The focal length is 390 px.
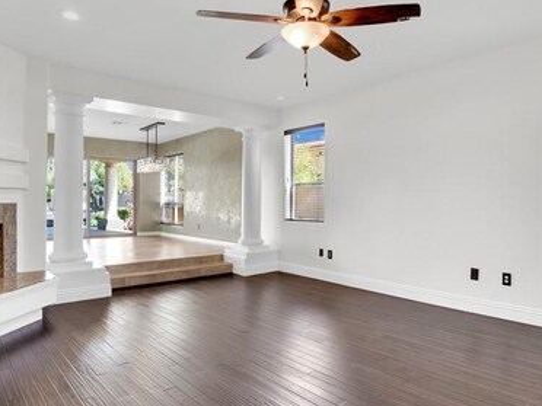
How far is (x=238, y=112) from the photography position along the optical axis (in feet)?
20.6

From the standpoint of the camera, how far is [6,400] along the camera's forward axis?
7.88 feet

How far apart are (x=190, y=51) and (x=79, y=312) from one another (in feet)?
10.1

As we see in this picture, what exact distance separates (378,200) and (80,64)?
404 cm

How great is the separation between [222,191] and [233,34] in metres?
5.08

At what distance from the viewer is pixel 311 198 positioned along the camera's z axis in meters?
6.37

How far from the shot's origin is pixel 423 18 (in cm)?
335

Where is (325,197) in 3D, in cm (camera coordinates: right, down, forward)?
(85, -9, 605)

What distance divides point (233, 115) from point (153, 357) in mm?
4098

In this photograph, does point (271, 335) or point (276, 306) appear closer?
point (271, 335)

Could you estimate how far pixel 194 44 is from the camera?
12.9 ft

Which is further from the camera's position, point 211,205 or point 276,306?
point 211,205

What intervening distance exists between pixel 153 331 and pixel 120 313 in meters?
0.81

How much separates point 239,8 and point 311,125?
328 centimetres

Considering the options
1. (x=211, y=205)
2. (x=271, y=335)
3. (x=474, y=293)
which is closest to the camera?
(x=271, y=335)

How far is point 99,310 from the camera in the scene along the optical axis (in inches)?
173

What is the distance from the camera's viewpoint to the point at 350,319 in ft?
13.3

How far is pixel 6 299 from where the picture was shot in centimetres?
339

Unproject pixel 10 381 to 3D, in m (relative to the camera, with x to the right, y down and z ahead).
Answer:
(-1.75, 1.21, 2.65)

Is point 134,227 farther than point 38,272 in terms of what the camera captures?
Yes

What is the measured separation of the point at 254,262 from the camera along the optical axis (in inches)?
259

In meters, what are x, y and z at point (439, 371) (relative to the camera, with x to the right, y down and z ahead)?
(1.22, 1.22, 2.80)

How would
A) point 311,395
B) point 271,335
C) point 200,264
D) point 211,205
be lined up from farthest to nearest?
point 211,205
point 200,264
point 271,335
point 311,395
